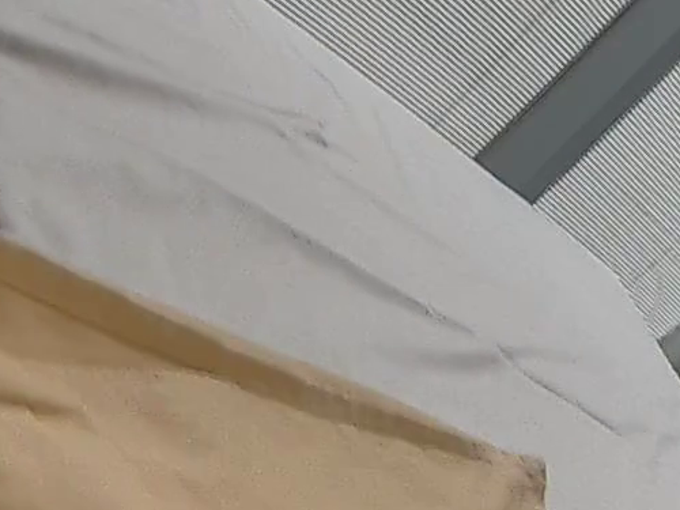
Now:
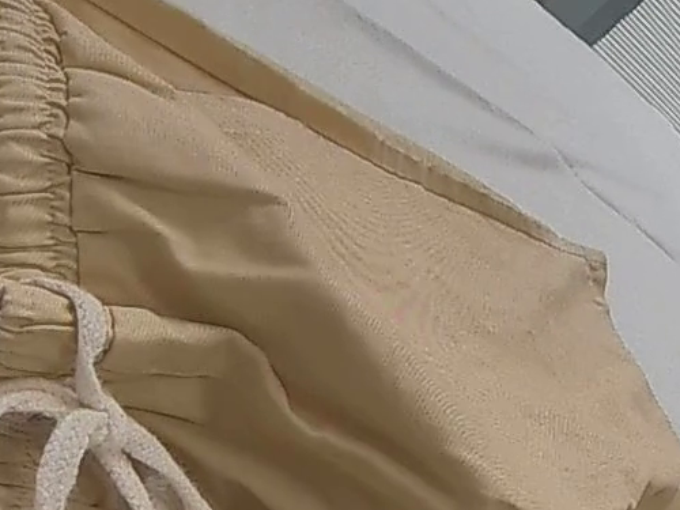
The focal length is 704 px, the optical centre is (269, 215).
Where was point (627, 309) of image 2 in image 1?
[568, 509]
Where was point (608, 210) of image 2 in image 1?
[552, 396]
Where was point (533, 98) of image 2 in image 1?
[474, 283]
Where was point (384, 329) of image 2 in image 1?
out of view
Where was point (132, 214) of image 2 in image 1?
out of view
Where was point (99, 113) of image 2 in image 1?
out of view
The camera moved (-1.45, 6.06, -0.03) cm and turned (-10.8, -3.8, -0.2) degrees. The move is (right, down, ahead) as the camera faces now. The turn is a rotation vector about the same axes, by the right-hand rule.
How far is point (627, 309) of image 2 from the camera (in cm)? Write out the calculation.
Match in image 1: (568, 509)
Lens distortion: too large to triangulate
Estimated depth ≈ 51.6 cm
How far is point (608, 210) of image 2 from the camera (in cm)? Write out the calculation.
Match in image 1: (552, 396)
Lens distortion: too large to triangulate
Estimated depth ≈ 64.7 cm
